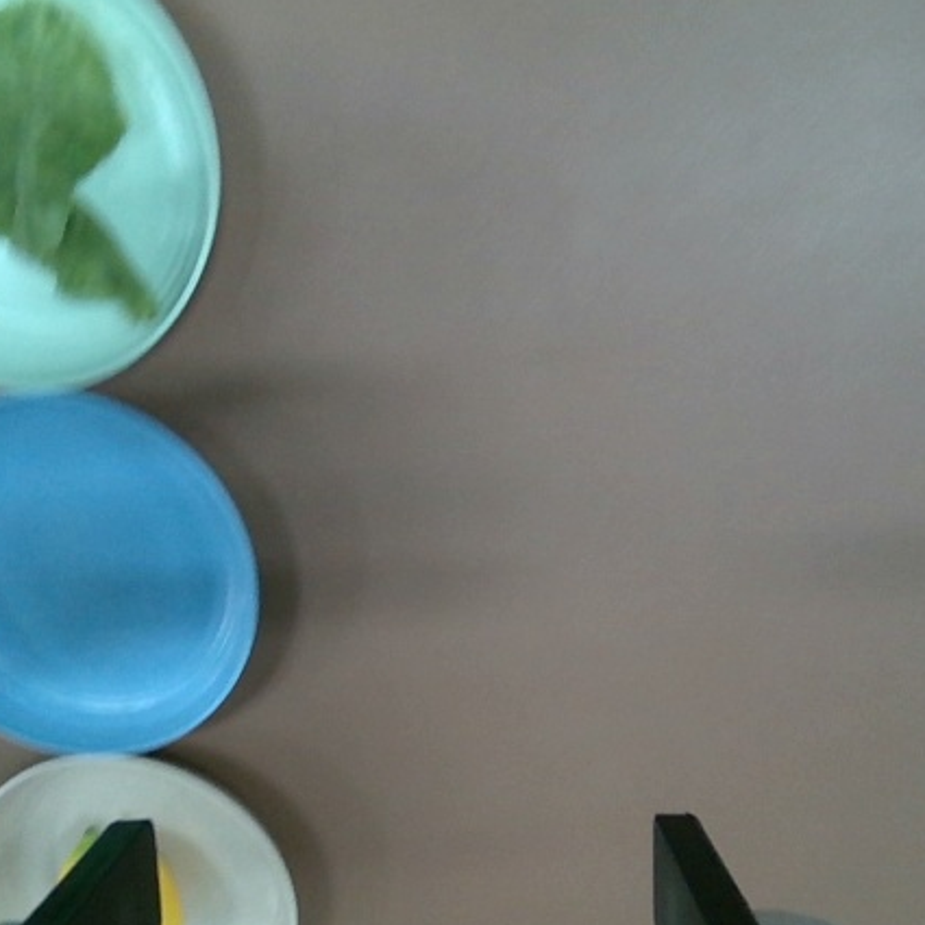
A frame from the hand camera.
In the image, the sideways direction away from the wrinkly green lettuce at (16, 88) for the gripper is right.
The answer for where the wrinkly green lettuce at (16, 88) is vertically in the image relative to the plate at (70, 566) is up.
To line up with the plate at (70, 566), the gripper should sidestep left.
